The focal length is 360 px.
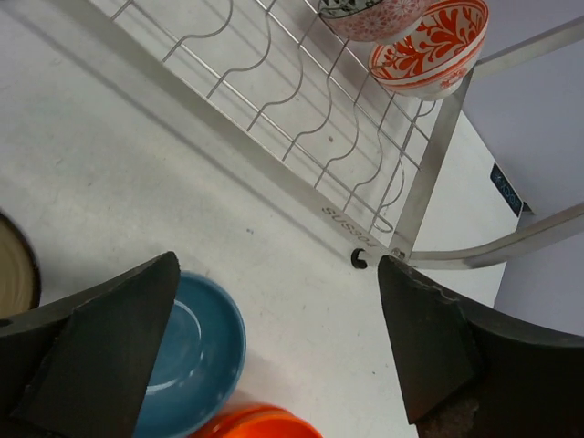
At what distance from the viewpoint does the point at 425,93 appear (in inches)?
13.45

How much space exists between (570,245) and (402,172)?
349mm

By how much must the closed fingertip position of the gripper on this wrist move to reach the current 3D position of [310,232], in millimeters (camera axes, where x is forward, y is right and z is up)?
(219, 25, 8)

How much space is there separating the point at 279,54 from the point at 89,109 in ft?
0.619

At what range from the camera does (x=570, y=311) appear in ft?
1.695

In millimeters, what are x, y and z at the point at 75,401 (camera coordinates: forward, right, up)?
(81, -50, -41)

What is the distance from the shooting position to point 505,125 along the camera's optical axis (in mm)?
526

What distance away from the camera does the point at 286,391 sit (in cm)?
34.2

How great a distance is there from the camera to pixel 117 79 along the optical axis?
0.901 ft

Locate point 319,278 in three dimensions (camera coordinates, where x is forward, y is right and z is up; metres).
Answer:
(0.372, 0.028, -0.057)

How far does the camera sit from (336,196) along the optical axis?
1.287 ft

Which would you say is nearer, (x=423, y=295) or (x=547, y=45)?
(x=423, y=295)

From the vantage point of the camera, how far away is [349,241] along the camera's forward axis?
0.397 meters

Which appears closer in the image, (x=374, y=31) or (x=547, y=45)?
(x=374, y=31)

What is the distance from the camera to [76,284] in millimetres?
253

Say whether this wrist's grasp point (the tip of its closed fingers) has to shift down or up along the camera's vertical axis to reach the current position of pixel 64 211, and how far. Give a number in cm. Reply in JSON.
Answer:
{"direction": "up", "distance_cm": 2.6}

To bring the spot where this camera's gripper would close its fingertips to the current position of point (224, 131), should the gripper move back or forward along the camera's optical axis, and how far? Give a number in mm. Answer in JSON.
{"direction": "forward", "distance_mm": 117}

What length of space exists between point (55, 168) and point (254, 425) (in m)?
0.229

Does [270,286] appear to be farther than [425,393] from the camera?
Yes

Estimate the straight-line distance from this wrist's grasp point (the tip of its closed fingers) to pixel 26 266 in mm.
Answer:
145

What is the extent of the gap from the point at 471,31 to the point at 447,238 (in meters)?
0.262

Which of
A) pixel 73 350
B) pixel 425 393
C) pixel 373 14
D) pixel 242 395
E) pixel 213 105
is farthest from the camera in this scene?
pixel 242 395

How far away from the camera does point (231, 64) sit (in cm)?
32.9

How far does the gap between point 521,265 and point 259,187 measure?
0.513 meters

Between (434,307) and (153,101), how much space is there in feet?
0.900

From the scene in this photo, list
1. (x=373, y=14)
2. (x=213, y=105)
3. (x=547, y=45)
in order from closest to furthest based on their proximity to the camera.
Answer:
(x=213, y=105) < (x=373, y=14) < (x=547, y=45)

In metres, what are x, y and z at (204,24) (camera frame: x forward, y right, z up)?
(0.316, -0.078, 0.179)
